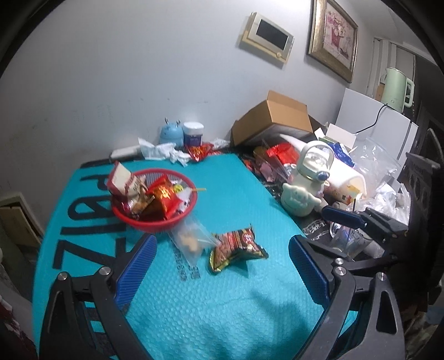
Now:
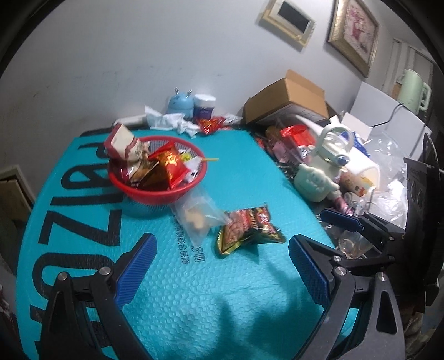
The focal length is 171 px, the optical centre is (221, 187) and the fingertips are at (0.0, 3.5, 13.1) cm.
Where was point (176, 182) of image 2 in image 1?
[171, 212]
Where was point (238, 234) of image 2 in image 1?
[226, 254]
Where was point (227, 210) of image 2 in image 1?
[217, 234]
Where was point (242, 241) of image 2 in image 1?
[231, 259]
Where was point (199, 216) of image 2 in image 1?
[193, 240]
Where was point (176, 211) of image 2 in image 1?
[173, 237]
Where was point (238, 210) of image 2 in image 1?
[226, 233]
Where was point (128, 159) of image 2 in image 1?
[127, 195]
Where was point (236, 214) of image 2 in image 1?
[224, 236]
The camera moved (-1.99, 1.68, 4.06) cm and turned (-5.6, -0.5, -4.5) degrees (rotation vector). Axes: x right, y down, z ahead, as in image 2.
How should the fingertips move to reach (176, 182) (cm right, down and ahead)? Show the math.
Same point in image 1: (171, 212)
Lens distortion: small
Corrected for the turn = (171, 212) rotated by (5.6, 0.5, 4.5) degrees = (172, 191)
Parallax in y = 191 - 182 = 9 px, too small to triangulate
Estimated depth ≈ 24.7 cm
Right of the camera = (x - centre x) × depth / focal length = (176 - 221) × 24.7 / 171 = -6.5 cm
Down from the camera = (y - centre y) × depth / focal length = (182 - 187) × 24.7 / 171 = -0.7 cm
From the fingertips = (right, down, depth) - fingertips = (-6.5, -0.7, 24.7) - (0.0, 3.5, 13.1) = (-6.5, -4.2, 11.6) cm
Between the fingers? no
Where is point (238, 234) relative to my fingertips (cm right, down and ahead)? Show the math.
Same point in image 1: (226, 254)
Lens distortion: small
Corrected for the turn = (226, 254) rotated by (5.6, 0.5, 4.5) degrees = (223, 236)
Parallax in x = 223 - 238 = -15 px
Pixels from centre = 223 - 221 = 2 px
Depth = (focal length × move right - pixels from centre × move ahead) / parallax = (171 × (-1.99) - 2 × 4.06) / (-15) = (-340.29 - 8.12) / (-15) = -348.41 / (-15) = 23.2 cm
Right of the camera ≈ 2.4 cm
Down from the camera ≈ 6.6 cm
From the fingertips = (right, down, depth) - fingertips = (2.4, 6.6, 23.2) - (0.0, 3.5, 13.1) = (2.4, 3.1, 10.1) cm
Between the fingers? no
